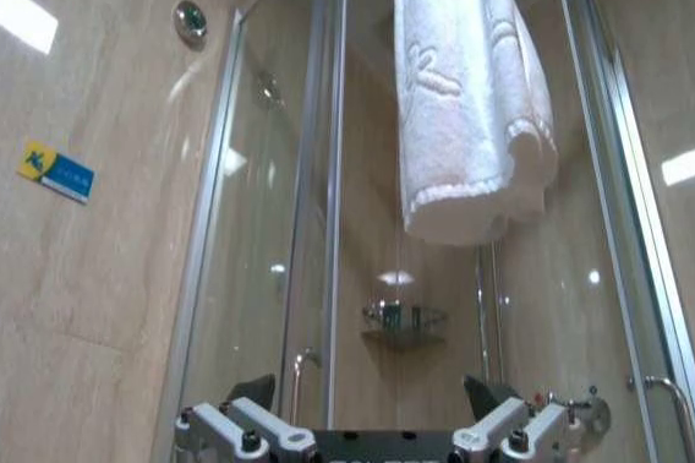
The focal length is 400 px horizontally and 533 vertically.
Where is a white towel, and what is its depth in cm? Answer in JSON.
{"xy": [477, 147], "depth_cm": 53.6}
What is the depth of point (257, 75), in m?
1.151
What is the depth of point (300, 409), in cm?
60.0
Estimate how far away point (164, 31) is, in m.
1.043
